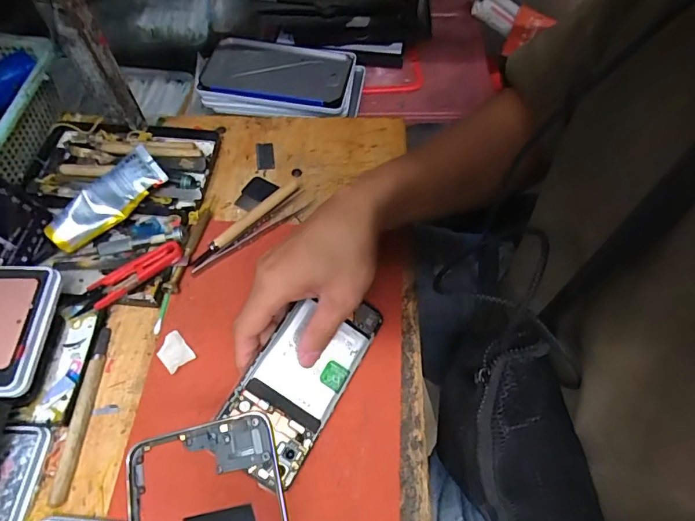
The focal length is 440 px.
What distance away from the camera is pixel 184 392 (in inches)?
13.67

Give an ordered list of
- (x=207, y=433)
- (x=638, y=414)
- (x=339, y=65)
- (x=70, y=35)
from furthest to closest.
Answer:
(x=339, y=65) → (x=70, y=35) → (x=638, y=414) → (x=207, y=433)

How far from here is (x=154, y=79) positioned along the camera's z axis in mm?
656

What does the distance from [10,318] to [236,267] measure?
0.17 m

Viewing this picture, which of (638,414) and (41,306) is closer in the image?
(638,414)

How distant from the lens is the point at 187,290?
39.0cm

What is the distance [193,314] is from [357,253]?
165 mm

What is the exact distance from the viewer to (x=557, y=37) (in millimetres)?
368

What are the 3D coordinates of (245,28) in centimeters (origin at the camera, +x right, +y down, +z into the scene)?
(-15.2, -34.9, 66.4)

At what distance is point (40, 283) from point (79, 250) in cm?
6.4

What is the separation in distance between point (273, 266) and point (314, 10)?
372 mm

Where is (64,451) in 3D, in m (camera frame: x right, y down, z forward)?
(-0.205, 0.139, 0.322)

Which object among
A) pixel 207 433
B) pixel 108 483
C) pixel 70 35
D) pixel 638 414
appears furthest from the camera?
pixel 70 35

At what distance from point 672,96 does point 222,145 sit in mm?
396

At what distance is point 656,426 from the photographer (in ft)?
0.86

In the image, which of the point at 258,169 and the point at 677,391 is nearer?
the point at 677,391

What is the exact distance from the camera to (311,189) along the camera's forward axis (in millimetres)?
452

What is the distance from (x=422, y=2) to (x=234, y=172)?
31.3 cm

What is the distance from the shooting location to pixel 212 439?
0.688 feet

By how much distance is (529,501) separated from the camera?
1.047 ft

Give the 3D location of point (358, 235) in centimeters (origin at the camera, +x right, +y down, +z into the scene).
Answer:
(0.8, -1.7, 30.9)

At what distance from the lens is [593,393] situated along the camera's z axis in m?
0.31

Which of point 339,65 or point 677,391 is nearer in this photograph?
point 677,391
